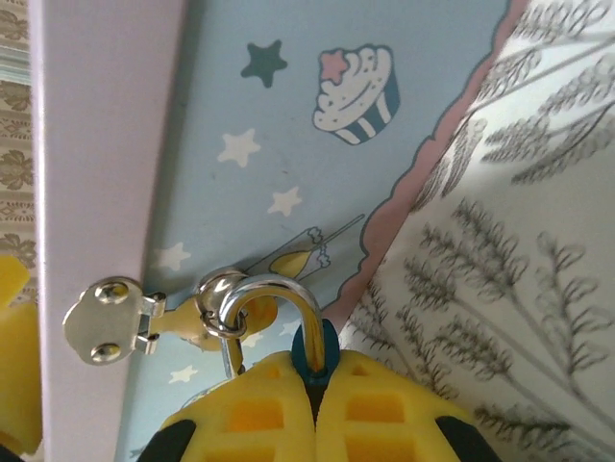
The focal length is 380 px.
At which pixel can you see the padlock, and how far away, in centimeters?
[313, 346], 8.4 centimeters

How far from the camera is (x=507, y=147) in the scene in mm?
71

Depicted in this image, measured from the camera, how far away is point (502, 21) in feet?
0.227

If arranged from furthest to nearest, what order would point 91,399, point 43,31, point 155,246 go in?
point 91,399 → point 155,246 → point 43,31

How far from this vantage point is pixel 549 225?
0.065 metres

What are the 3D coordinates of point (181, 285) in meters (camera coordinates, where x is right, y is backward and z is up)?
(-0.028, -0.082, -0.012)

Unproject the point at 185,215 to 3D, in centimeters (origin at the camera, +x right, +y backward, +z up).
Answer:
(-2.4, -7.2, 0.3)

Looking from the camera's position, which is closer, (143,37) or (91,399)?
(143,37)

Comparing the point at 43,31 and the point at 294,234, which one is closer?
the point at 43,31

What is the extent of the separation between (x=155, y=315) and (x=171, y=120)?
0.042 metres

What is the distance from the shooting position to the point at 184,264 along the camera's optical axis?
0.079m

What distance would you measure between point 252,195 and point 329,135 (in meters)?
0.019

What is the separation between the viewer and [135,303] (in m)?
0.078

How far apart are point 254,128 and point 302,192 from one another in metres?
0.017

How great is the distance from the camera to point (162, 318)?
8.5cm

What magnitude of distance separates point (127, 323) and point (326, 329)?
0.045 metres

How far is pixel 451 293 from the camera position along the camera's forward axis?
8.1 cm

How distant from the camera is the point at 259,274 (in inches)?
3.21

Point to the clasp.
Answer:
(108, 319)
